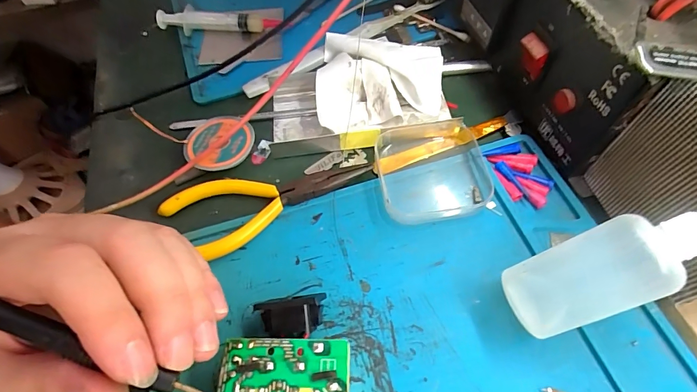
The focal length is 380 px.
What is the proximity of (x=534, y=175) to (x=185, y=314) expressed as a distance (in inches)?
8.04

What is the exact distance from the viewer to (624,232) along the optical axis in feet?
0.513

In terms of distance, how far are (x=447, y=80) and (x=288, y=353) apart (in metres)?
0.220

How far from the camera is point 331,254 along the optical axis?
0.217m

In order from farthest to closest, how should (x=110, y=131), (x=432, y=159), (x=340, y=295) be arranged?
1. (x=110, y=131)
2. (x=432, y=159)
3. (x=340, y=295)

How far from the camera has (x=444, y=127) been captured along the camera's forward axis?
0.246 m

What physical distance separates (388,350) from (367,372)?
0.048ft

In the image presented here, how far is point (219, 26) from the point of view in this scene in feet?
1.042

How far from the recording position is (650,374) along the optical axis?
0.177m

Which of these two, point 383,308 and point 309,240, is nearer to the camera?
point 383,308

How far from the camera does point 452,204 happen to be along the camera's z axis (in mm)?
229

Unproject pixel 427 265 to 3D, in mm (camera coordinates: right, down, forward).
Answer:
(44, 38, 212)

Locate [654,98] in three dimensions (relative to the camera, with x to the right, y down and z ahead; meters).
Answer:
(0.135, -0.043, 0.169)

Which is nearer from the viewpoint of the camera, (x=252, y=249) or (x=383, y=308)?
(x=383, y=308)

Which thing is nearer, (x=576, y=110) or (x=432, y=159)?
(x=576, y=110)

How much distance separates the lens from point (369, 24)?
0.299 metres

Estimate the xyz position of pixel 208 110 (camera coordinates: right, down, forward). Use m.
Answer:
(-0.104, -0.064, 0.284)

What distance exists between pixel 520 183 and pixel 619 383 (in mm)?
111

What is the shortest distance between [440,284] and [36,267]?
17.3cm

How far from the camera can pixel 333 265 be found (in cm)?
21.4

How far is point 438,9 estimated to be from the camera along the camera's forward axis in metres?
0.311

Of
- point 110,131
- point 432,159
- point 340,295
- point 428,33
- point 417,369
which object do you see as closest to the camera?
point 417,369

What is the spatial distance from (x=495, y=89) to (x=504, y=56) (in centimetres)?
3.0
